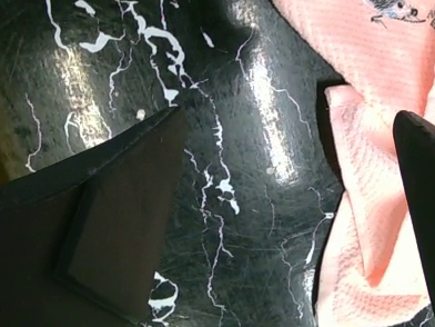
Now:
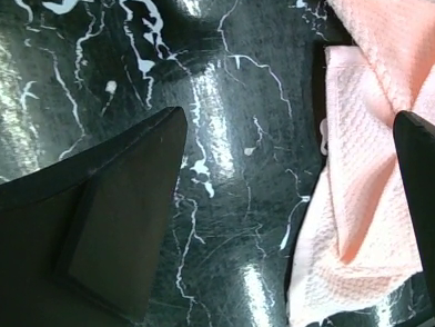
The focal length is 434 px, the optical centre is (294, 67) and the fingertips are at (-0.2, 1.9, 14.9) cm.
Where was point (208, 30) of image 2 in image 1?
[226, 60]
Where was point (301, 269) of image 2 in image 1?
[327, 286]
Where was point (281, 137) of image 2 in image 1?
[301, 157]
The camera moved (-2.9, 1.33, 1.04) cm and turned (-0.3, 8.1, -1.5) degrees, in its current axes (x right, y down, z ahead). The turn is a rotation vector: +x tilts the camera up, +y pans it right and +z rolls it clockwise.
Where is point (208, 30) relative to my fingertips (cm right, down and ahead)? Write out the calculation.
Same point in image 1: (226, 60)
Lens distortion: small
With the camera's turn undone = (226, 60) rotated by (0.3, -8.1, 1.5) degrees = (162, 55)
Shift in x = 162 − 208 = -46 px
Pixels from centre = 162 − 294 = -132 px
Depth = (focal length × move right − pixels from centre × move ahead) ÷ shift = (434 × (-2.9) − (-132) × 1.04) ÷ (-46) = (-1258.6 − (-137.28)) ÷ (-46) = -1121.32 ÷ (-46) = 24.4 cm
Right of the camera = (x − centre x) × depth ÷ focal length = (208 − 294) × 24.4 ÷ 434 = -4.8 cm
Down from the camera = (y − centre y) × depth ÷ focal length = (30 − 67) × 24.4 ÷ 434 = -2.1 cm
Offset = (right, down, depth) − fingertips = (-4.8, -2.1, 24.4) − (-0.2, 1.9, 14.9) = (-4.6, -4.0, 9.5) cm
Between the fingers? no
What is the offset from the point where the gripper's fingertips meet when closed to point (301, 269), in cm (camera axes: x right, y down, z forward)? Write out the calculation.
Same point in image 1: (327, 286)
Lens distortion: small
With the camera's turn undone = (327, 286) rotated by (0.3, -8.1, 1.5) degrees = (260, 283)
Shift in x = 260 − 301 = -41 px
Pixels from centre = 260 − 294 = -34 px
Depth = (focal length × move right − pixels from centre × move ahead) ÷ shift = (434 × (-2.9) − (-34) × 1.04) ÷ (-41) = (-1258.6 − (-35.36)) ÷ (-41) = -1223.24 ÷ (-41) = 29.8 cm
Right of the camera = (x − centre x) × depth ÷ focal length = (301 − 294) × 29.8 ÷ 434 = 0.5 cm
Down from the camera = (y − centre y) × depth ÷ focal length = (269 − 67) × 29.8 ÷ 434 = 13.9 cm
Offset = (right, down, depth) − fingertips = (0.5, 13.9, 29.8) − (-0.2, 1.9, 14.9) = (0.7, 12.0, 14.9) cm
Between the fingers? no
